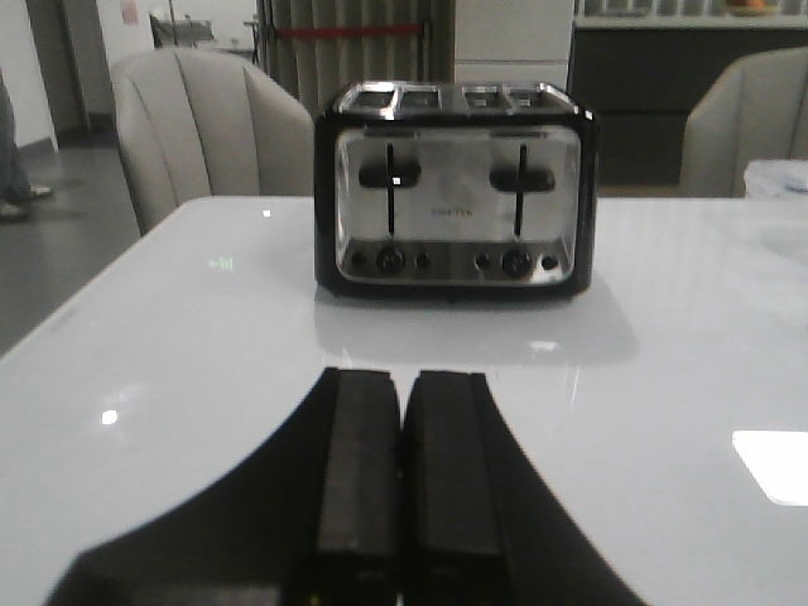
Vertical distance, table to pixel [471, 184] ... 0.121 m
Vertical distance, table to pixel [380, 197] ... 0.109 m
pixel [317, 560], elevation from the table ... 0.205 m
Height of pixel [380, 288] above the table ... 0.021 m
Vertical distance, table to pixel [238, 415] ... 0.000 m
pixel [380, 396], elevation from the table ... 0.200 m
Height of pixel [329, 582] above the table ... 0.202 m
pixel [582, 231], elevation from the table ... 0.078 m
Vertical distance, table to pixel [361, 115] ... 0.178 m
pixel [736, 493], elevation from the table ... 0.000 m
